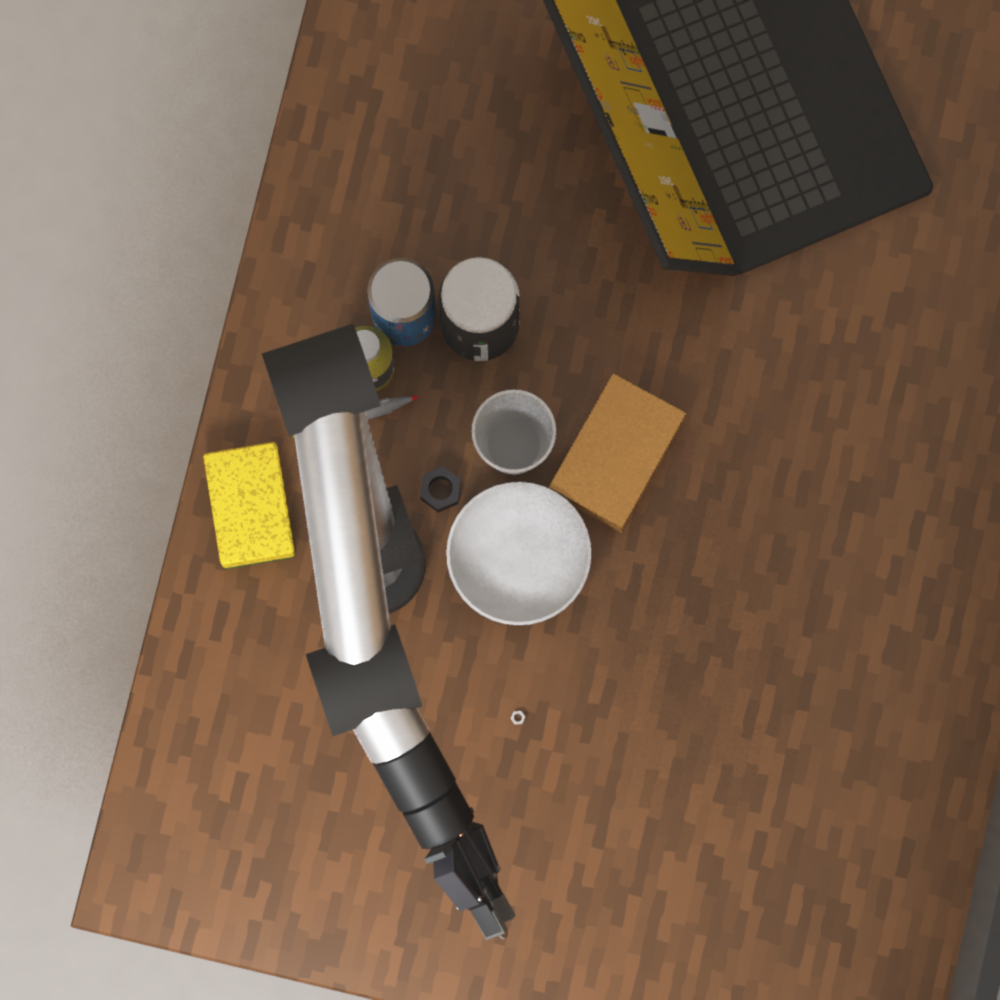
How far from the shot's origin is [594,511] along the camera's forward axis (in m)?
4.07

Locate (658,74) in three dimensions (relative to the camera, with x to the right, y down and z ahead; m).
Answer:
(0.163, -0.437, 4.165)

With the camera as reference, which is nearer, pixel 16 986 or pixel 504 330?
pixel 504 330

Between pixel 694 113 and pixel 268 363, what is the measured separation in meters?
0.76

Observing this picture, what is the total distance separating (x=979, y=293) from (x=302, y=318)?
0.69 meters

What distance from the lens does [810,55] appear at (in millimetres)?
4167

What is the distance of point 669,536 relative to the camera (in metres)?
4.10

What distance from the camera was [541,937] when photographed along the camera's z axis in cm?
403.0

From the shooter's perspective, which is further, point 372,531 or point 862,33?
point 862,33

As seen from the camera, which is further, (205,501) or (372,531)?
(205,501)

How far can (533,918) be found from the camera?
4.03 m

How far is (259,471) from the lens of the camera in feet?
13.37

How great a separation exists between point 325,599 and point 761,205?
76.7 cm

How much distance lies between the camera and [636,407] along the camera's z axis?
408.5cm

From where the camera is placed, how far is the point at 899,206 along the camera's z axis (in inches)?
163.18

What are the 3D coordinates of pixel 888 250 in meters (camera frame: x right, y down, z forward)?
(0.397, -0.255, 4.145)

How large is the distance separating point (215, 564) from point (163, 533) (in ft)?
2.31

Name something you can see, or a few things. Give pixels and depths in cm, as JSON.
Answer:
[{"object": "bowl", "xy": [518, 553], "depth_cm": 409.0}, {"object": "cup", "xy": [513, 431], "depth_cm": 411.1}]
